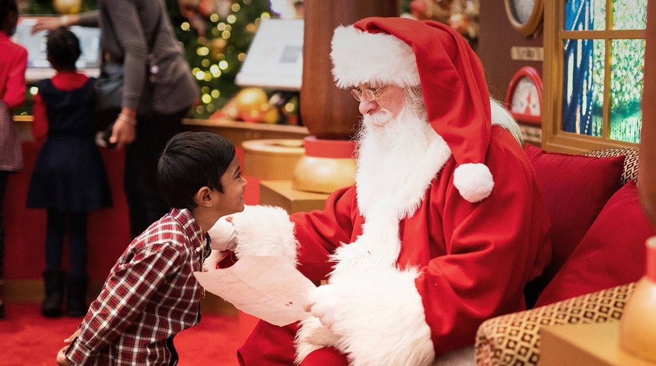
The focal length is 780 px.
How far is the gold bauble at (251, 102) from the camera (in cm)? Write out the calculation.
Edge pixels: (251, 87), (251, 122)
True size ≈ 18.8 cm
Size in pixels = 122 - 87 = 35 px
Depth = focal length · true size / size in pixels = 780 · 18.8 / 35 = 419.0 cm
